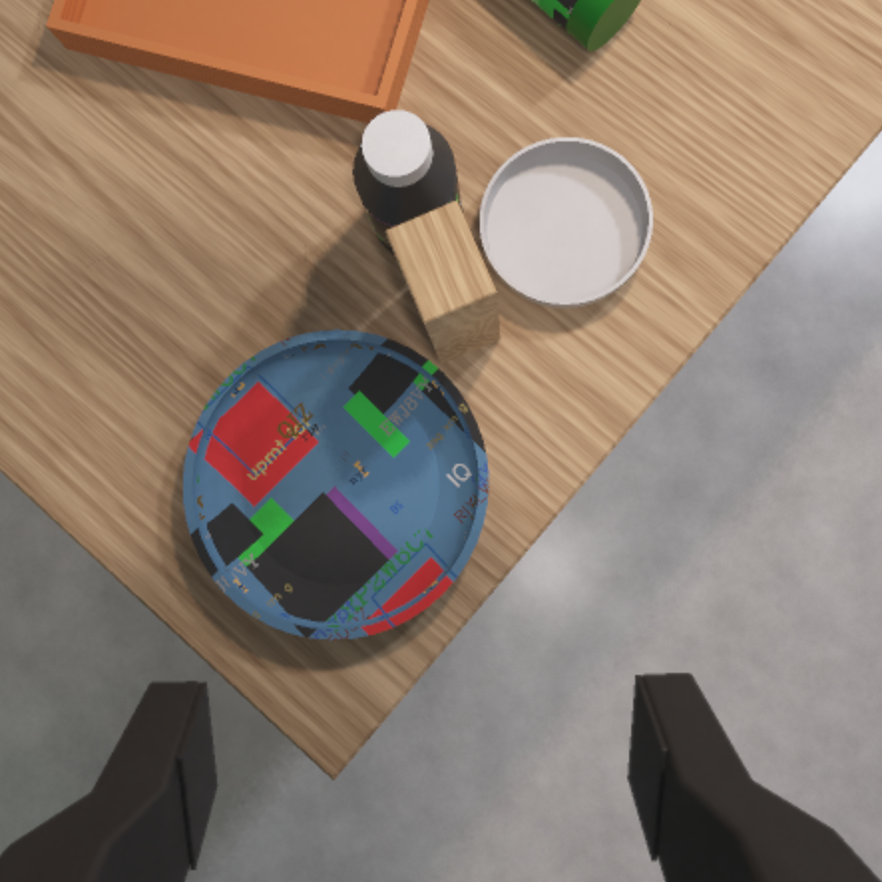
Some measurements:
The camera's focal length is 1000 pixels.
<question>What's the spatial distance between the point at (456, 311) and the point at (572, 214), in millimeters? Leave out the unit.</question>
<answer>132</answer>
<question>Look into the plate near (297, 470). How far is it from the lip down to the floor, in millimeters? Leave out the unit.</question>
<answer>17</answer>
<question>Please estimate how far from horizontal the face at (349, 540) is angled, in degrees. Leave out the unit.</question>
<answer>0</answer>
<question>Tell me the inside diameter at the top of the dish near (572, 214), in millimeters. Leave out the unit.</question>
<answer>84</answer>
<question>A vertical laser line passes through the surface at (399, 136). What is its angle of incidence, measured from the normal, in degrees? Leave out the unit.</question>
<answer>0</answer>
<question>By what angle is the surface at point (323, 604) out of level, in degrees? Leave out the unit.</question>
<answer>26</answer>
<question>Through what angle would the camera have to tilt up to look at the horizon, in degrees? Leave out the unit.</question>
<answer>83</answer>
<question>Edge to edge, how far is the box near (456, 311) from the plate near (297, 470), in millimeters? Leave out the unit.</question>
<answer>4</answer>
